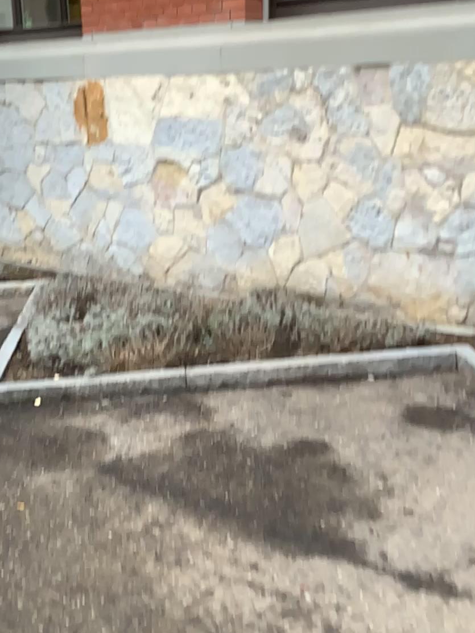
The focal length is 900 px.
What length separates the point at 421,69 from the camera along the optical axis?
187 inches

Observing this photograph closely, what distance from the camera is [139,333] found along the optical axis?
15.4 ft

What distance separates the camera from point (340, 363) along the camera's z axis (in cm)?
450

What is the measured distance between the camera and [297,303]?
15.8 feet

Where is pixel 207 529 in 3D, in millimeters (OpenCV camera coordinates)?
(-99, 697, 3007)

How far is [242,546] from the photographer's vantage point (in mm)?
2896

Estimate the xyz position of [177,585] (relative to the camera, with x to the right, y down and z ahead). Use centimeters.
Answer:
(-18, 79, 270)

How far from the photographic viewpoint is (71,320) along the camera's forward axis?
4792 millimetres

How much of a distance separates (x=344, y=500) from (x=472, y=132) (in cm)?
226

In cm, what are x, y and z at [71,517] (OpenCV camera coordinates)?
(-58, 69, 314)

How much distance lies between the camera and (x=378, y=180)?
16.4ft

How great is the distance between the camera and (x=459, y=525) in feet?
9.87

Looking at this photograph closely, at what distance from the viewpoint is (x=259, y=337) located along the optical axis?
470 centimetres
